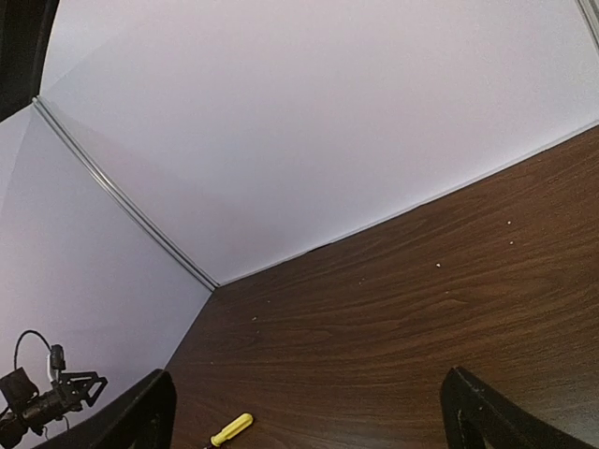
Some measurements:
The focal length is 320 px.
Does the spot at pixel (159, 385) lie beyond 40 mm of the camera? Yes.
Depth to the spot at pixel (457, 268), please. 375 mm.
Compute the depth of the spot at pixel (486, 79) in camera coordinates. 396 mm.
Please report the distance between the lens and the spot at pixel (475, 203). 438 mm.
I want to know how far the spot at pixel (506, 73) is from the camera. 376 mm.
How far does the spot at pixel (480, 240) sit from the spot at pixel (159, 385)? 407 mm.
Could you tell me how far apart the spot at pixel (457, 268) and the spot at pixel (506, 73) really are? 305 mm.
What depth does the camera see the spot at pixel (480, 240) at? 378 mm.
